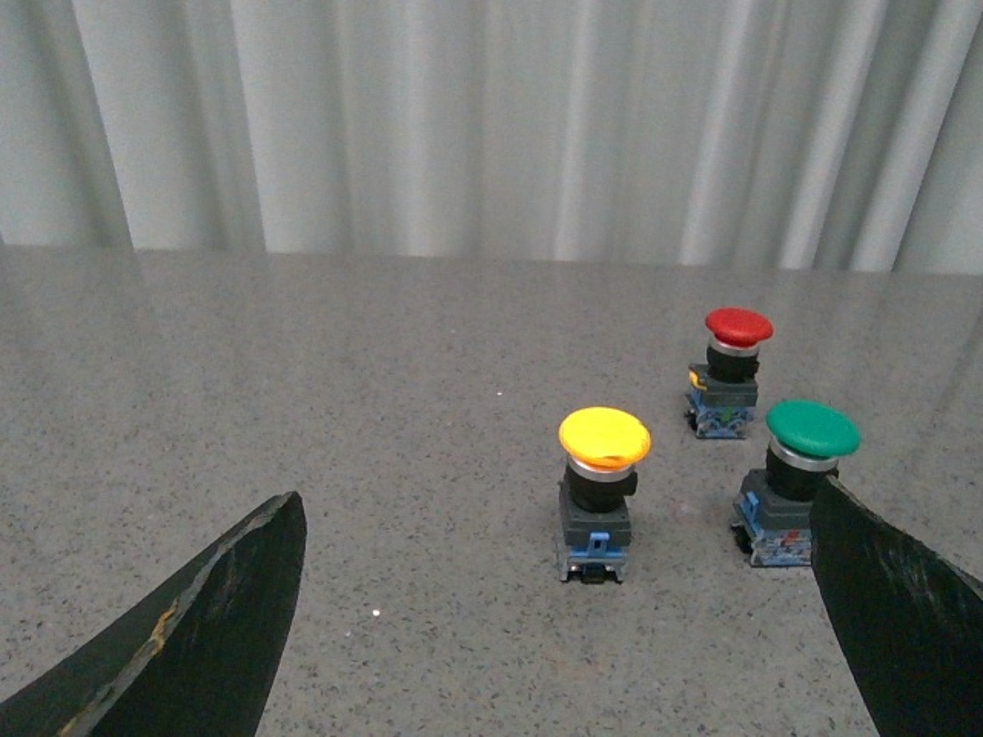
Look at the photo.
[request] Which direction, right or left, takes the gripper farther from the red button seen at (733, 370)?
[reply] left
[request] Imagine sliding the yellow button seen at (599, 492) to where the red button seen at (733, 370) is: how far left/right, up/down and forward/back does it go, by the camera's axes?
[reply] right: 98 millimetres; up: 52 millimetres; forward: 105 millimetres
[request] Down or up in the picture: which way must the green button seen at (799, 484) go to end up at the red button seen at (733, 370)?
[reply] up
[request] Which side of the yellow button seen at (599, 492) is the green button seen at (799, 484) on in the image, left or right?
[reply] right
